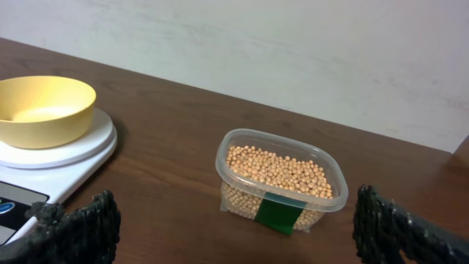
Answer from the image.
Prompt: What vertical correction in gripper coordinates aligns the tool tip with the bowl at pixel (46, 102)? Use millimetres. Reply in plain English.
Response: The up/down offset of the bowl at pixel (46, 102) from the tool axis, in gripper coordinates, is 28 mm down.

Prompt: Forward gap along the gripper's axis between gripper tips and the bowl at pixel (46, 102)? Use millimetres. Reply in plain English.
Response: Measured along the approach axis, the fingertips are short of the bowl at pixel (46, 102) by 239 mm.

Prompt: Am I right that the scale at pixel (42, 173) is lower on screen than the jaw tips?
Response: Nope.

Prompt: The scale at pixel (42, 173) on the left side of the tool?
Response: yep

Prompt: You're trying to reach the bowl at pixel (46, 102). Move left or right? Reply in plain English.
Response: In the photo, the bowl at pixel (46, 102) is found to the left of the gripper.

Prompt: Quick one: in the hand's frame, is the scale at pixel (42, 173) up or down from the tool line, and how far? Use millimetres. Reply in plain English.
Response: For the arm to point straight at the scale at pixel (42, 173), its up/down shift in the gripper frame is 85 mm down.

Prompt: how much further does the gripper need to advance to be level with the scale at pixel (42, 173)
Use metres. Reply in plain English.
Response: The scale at pixel (42, 173) lies ahead of the gripper tips, along the gripper axis, by 0.151 m.

